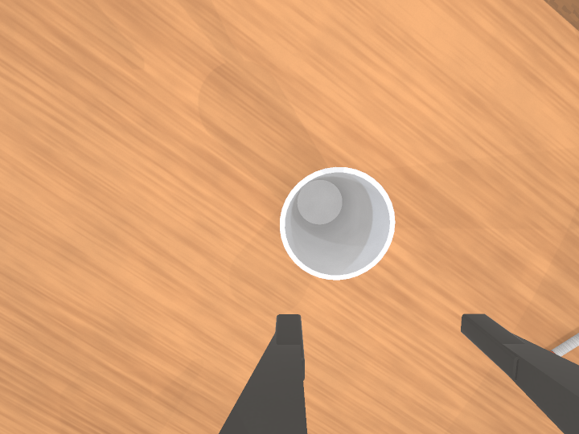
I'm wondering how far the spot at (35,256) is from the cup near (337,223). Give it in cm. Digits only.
28.5
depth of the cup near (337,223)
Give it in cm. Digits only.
27.0
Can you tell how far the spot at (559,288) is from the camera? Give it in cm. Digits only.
30.2
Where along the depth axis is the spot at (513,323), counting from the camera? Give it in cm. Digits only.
30.8
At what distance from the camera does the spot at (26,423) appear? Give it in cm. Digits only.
32.7
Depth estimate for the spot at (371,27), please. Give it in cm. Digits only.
26.1
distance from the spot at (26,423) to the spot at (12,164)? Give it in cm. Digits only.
27.1
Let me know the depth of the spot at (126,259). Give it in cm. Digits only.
29.5
